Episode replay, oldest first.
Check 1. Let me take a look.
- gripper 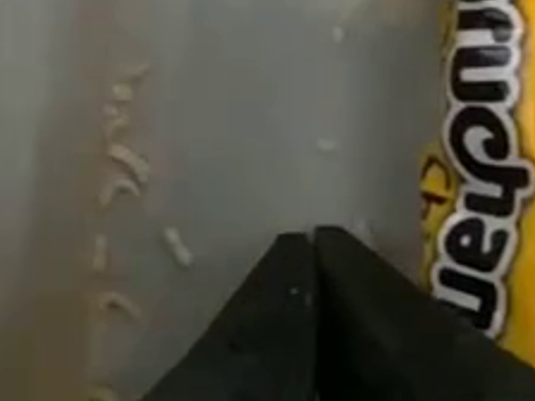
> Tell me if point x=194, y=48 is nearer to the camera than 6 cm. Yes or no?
No.
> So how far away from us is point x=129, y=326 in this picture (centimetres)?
11 cm.
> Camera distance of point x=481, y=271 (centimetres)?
10 cm.
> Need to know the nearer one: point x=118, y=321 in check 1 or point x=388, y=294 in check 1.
Point x=388, y=294 in check 1.
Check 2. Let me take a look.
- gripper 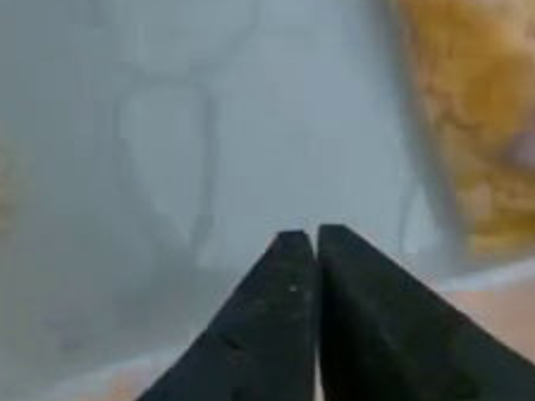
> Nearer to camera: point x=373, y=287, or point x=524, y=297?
Point x=373, y=287.
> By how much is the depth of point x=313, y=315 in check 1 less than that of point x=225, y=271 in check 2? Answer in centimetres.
11 cm.
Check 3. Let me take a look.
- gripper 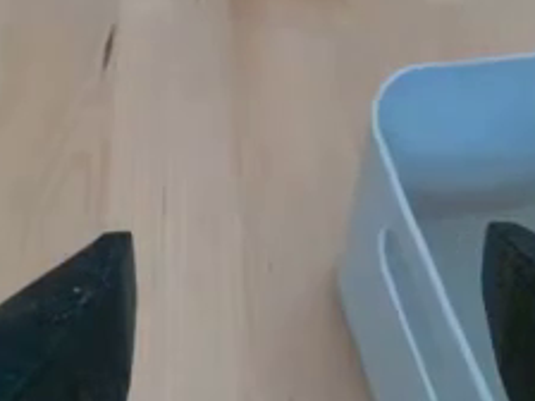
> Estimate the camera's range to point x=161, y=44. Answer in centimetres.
32 cm.
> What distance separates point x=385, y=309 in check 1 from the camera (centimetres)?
8 cm.
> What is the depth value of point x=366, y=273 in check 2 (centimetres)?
9 cm.
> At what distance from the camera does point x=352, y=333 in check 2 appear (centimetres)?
8 cm.
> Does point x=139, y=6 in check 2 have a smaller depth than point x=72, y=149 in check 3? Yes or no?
Yes.
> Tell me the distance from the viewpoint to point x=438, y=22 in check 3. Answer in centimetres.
36 cm.
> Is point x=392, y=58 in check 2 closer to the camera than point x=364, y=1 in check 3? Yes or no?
Yes.
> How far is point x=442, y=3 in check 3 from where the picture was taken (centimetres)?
36 cm.
